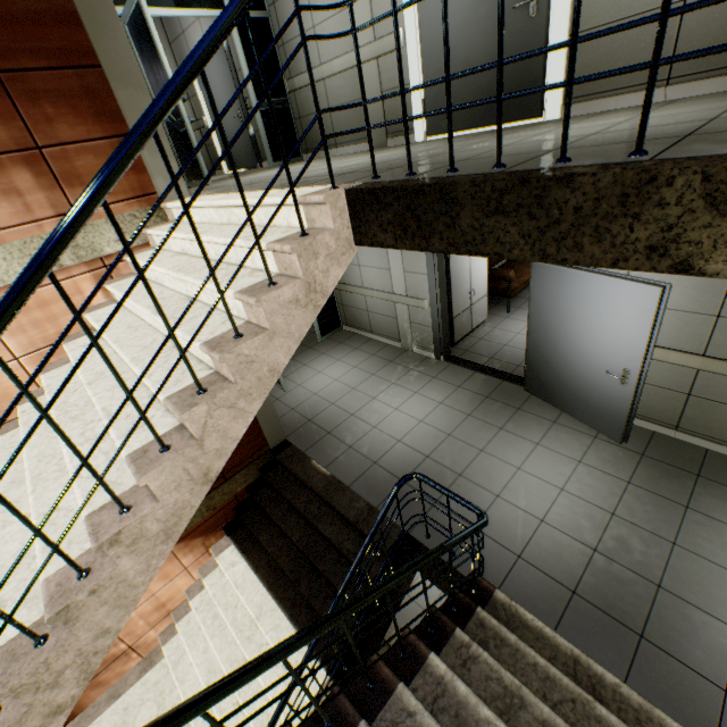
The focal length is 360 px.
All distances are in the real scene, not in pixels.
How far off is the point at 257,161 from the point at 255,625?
8268 mm

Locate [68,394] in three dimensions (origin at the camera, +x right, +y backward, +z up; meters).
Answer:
(-2.29, -2.82, -0.24)

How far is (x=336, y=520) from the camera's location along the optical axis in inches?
176

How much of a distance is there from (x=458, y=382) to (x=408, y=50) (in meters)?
4.55

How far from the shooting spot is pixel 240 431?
1913 millimetres

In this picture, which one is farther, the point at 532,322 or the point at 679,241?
the point at 532,322

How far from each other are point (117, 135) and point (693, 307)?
578cm

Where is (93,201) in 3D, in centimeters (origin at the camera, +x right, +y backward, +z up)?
(-97, -131, 58)

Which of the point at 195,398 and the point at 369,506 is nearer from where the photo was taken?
the point at 195,398

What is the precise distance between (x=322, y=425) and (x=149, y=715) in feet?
13.4

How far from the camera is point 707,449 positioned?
4188mm

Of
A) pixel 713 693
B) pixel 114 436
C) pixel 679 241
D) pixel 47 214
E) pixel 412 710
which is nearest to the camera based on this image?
pixel 679 241

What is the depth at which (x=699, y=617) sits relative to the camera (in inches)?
116

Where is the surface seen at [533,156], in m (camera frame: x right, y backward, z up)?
(0.79, -1.70, 0.97)

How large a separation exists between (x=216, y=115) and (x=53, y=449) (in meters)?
2.48

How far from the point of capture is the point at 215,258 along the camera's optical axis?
8.71 ft

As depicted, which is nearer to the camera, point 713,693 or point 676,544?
point 713,693

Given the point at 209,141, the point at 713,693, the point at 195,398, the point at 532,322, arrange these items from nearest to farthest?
1. the point at 195,398
2. the point at 713,693
3. the point at 532,322
4. the point at 209,141

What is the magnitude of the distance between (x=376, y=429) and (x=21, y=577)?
13.3 feet

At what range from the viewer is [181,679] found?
457cm

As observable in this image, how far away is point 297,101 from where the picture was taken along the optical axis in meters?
6.13

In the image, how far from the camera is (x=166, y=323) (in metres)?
1.60

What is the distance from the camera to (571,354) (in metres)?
4.53
